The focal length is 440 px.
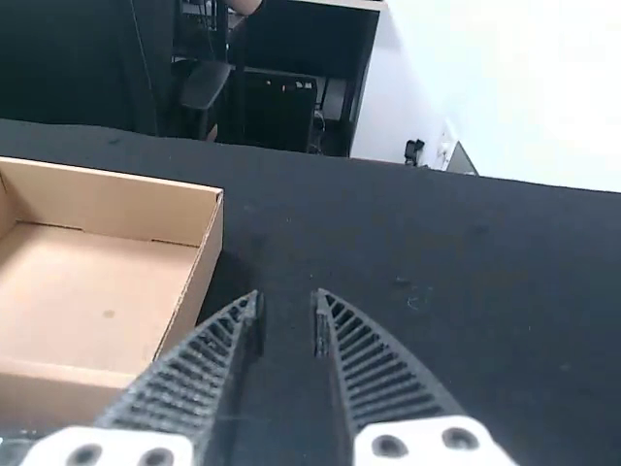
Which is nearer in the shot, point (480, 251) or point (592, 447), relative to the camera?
point (592, 447)

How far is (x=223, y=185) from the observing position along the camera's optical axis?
1.136 feet

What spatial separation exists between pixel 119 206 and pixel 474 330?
0.233m

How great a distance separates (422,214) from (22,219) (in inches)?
11.26

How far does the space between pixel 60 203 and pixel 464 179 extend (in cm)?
31.6

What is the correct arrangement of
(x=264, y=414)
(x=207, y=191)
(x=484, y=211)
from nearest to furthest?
(x=264, y=414), (x=207, y=191), (x=484, y=211)

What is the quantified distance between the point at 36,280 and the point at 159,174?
12.2 cm

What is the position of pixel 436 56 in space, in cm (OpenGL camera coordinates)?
(39.5, 51.4, -133.8)

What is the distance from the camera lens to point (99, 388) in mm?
166

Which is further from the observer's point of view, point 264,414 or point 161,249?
point 161,249

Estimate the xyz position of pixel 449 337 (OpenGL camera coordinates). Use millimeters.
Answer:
(84, -65, -258)

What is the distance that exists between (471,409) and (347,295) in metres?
0.091

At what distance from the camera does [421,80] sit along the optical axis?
4.701 feet

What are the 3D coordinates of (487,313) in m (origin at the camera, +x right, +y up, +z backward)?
(0.113, -0.054, -0.275)

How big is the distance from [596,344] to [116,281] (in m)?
0.291

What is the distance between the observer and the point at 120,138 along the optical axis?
0.384 m

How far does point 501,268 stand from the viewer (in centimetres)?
30.7

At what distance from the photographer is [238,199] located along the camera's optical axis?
1.100ft

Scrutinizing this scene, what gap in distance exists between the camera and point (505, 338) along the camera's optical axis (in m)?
0.262

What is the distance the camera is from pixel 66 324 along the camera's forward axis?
241 millimetres

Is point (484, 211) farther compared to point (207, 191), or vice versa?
point (484, 211)

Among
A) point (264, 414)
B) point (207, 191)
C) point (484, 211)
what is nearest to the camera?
point (264, 414)

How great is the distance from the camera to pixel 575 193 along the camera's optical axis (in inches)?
15.26
